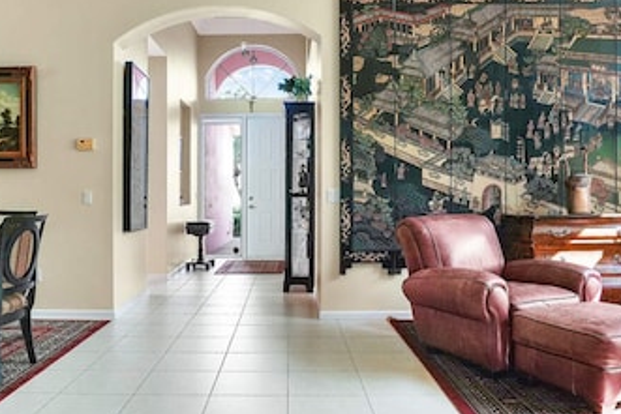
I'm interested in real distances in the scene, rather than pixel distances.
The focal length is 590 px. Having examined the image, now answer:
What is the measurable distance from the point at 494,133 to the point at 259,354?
2.86 meters

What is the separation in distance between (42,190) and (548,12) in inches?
192

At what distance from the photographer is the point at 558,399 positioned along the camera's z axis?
3.48m

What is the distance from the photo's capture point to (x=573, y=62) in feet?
17.6

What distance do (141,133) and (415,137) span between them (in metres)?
2.87

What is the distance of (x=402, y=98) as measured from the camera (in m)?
5.35

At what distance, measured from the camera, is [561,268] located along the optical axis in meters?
4.25

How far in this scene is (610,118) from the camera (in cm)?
538

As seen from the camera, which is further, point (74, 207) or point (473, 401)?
point (74, 207)

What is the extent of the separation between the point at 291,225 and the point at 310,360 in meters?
2.94

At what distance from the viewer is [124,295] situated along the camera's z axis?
569 cm

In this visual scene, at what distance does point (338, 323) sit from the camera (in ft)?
17.3

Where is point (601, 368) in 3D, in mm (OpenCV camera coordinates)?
(1495, 829, 3204)

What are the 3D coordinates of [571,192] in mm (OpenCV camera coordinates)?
(2195, -136, 5154)

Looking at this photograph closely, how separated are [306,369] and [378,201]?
1.94 meters

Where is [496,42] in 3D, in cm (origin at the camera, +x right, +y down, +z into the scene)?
(165, -149, 535)

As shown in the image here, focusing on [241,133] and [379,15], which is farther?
[241,133]

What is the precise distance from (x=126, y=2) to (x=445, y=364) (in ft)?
13.4

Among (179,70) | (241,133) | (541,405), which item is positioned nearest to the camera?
(541,405)

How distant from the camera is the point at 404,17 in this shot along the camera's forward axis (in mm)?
5307

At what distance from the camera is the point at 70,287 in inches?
211

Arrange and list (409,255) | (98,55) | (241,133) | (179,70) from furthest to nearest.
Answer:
(241,133), (179,70), (98,55), (409,255)

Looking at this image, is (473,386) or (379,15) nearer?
(473,386)
